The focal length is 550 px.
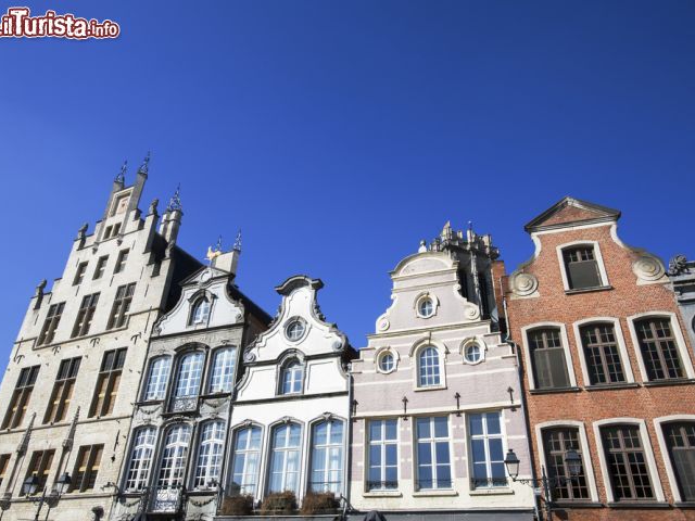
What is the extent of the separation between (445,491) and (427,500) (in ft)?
2.06

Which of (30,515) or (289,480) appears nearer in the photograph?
(289,480)

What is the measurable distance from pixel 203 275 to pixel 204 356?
397 cm

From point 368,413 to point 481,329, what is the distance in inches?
181

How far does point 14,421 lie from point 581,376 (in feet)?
80.6

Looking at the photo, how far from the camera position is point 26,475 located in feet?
76.6

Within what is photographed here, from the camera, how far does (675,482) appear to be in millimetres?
14202

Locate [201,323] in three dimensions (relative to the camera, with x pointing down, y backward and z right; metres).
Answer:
(2.69, -23.41, -6.17)

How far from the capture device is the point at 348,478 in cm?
1723

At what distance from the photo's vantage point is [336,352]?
19827 millimetres

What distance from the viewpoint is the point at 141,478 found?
67.6ft

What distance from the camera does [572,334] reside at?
17156 mm

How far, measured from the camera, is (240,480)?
62.2 ft

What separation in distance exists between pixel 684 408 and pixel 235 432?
14235mm

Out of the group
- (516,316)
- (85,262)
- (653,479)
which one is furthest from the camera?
(85,262)

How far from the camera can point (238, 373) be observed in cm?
2137

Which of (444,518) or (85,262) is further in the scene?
(85,262)

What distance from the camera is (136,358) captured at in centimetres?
2389

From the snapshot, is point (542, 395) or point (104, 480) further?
point (104, 480)

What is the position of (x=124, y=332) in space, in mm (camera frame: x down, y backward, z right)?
(3295, -25218, -10164)

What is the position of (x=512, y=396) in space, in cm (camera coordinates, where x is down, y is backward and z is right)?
(409, -1661, 494)

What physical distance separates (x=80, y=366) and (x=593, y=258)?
72.8 ft

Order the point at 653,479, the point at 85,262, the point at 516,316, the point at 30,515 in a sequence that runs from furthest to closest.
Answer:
the point at 85,262 → the point at 30,515 → the point at 516,316 → the point at 653,479
